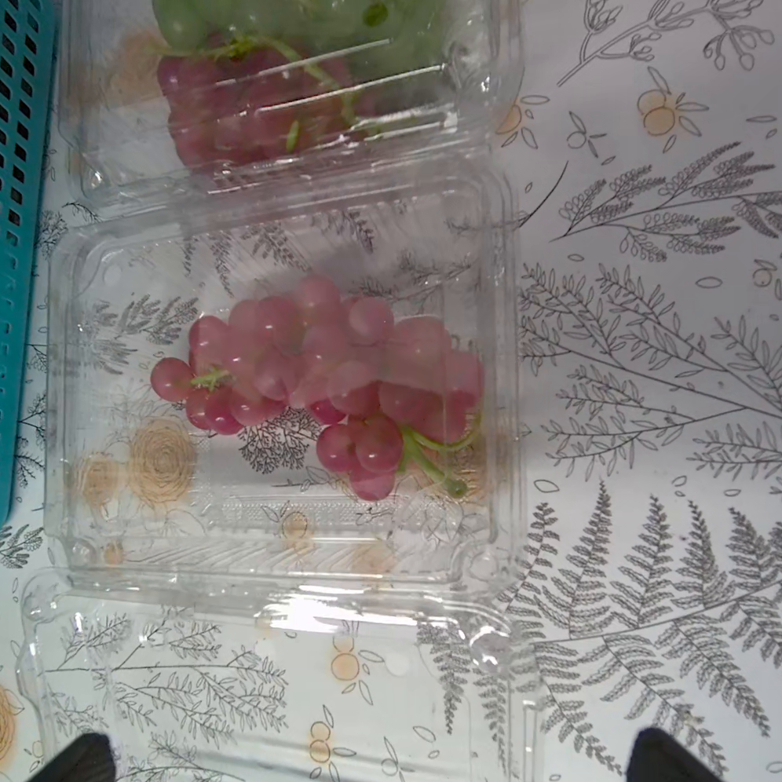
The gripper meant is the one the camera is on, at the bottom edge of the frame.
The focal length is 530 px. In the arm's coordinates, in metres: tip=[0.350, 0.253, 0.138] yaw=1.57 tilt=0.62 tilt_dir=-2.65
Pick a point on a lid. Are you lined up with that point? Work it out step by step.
Lid: at (213, 78)
Spot straight below the gripper: (465, 619)
Error right in the picture ≈ -0.089 m
Error up in the picture ≈ 0.197 m
Picture right, in the arm's axes = (cos(yaw), sin(yaw)) = (cos(1.57), sin(1.57)) = (0.001, 1.000)
Picture up, in the arm's axes = (-sin(yaw), cos(yaw)) = (-1.000, 0.001)
Move = error right * picture right + error up * picture up = -0.089 * (0.001, 1.000) + 0.197 * (-1.000, 0.001) = (-0.197, -0.089) m
New position = tip + move = (0.350, 0.253) + (-0.197, -0.089) = (0.153, 0.164) m
Length of the move = sqrt((-0.197)^2 + (-0.089)^2) = 0.216 m
Lined up (within 0.02 m)? 0.216 >= 0.02, so no
